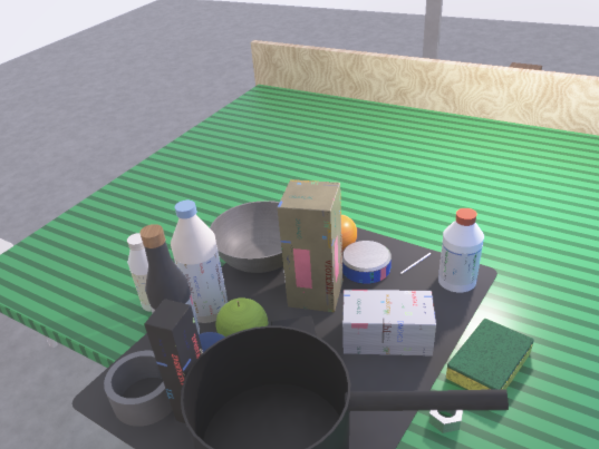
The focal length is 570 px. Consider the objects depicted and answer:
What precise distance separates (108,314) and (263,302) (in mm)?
267

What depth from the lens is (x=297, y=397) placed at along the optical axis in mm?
773

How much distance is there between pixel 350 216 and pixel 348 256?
0.591 feet

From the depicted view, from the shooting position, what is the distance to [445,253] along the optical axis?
909 mm

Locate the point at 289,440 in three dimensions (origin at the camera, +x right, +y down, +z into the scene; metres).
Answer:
(-0.013, 0.280, 0.716)

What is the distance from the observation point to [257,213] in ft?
3.548

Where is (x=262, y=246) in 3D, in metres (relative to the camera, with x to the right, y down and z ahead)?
(-0.070, 0.043, 1.065)

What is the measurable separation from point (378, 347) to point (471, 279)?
0.684 ft

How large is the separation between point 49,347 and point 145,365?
146.8cm

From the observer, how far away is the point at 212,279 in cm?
87.0

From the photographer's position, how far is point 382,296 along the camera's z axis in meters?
0.841

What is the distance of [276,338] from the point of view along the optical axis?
743 millimetres

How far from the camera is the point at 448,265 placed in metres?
0.913

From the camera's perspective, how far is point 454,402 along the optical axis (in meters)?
0.600

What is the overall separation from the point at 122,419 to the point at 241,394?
0.167 m

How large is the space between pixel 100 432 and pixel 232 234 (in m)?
1.060

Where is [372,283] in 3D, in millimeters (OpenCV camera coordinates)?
(122, 101, 960)

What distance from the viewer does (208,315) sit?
90.2 cm
